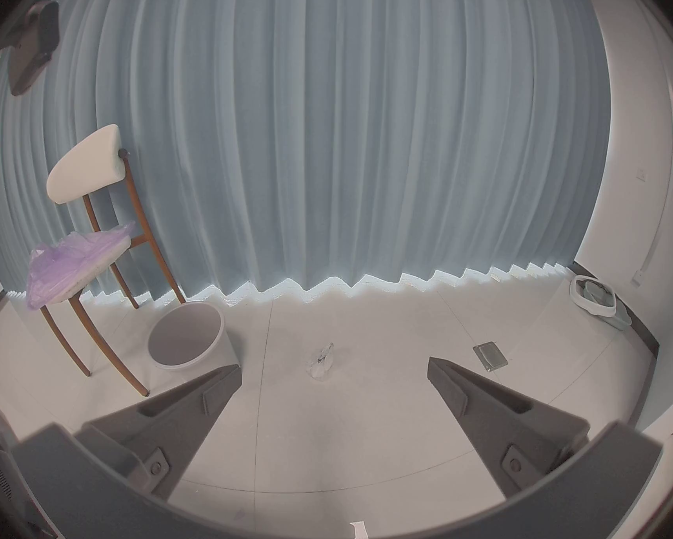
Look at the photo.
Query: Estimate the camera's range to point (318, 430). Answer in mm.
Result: roughly 446 mm
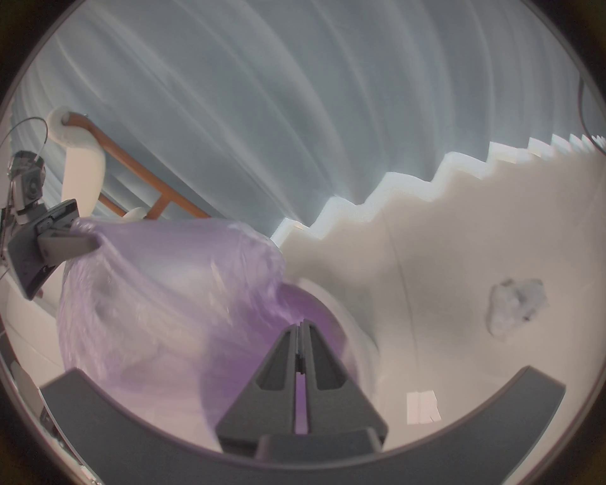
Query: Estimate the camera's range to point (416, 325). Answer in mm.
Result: roughly 247 mm
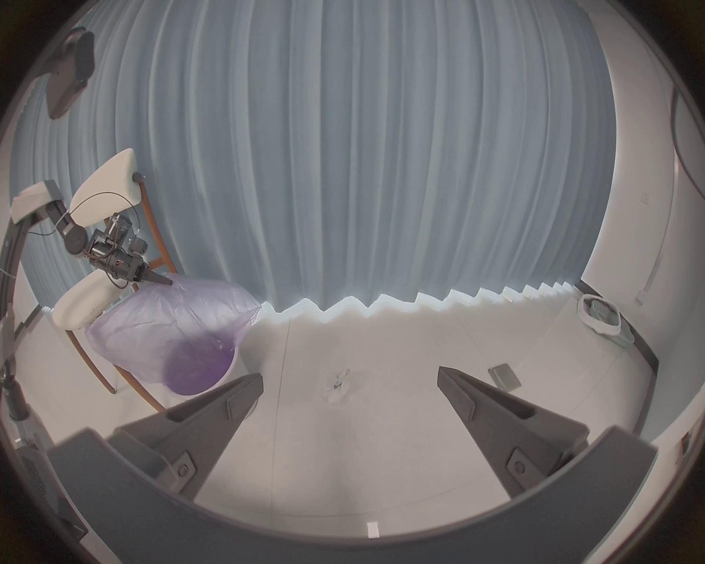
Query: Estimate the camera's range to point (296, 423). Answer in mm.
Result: roughly 457 mm
